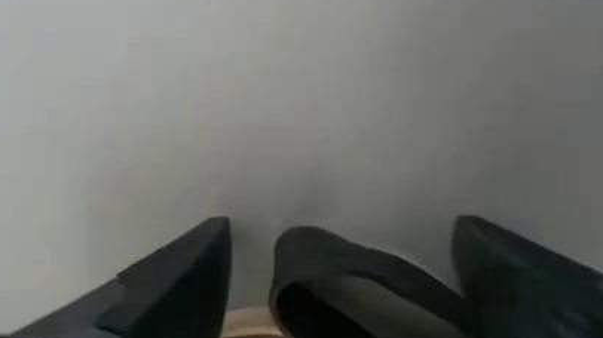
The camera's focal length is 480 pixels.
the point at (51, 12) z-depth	10 centimetres
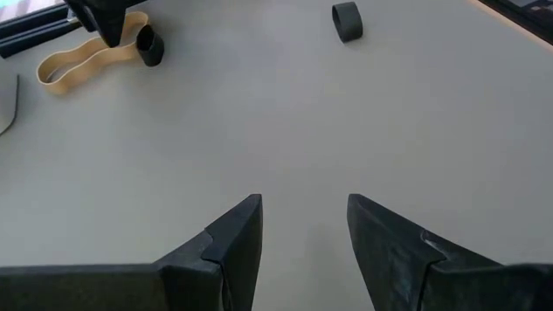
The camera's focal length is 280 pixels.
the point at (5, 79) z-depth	31 centimetres
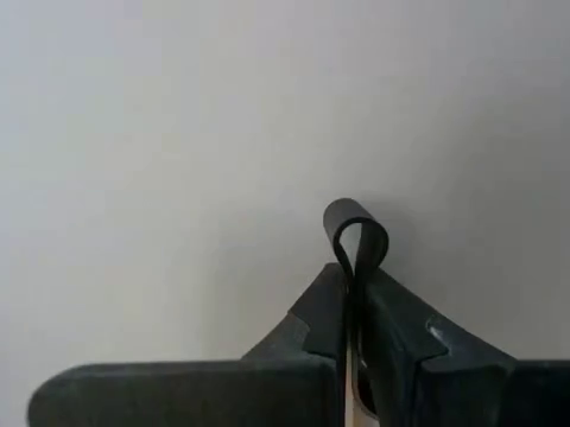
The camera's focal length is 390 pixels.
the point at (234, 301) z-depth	13 centimetres
